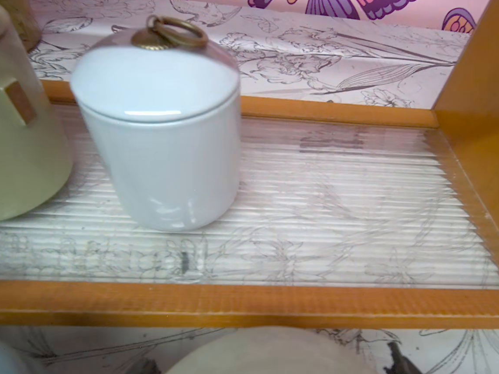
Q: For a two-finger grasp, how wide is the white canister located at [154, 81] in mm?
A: 69
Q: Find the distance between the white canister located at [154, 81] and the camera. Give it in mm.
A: 121
